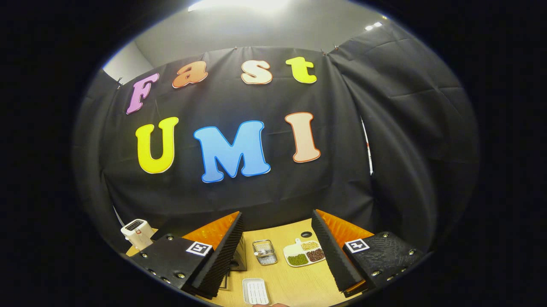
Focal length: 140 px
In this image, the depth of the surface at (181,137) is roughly 0.552 metres.
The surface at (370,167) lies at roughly 0.682 metres from the camera.
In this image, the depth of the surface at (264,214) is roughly 0.651 metres.
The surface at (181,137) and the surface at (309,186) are 0.730 metres apart.
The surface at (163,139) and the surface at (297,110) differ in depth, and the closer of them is the surface at (163,139).
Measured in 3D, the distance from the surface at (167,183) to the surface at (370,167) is 1.143 metres.
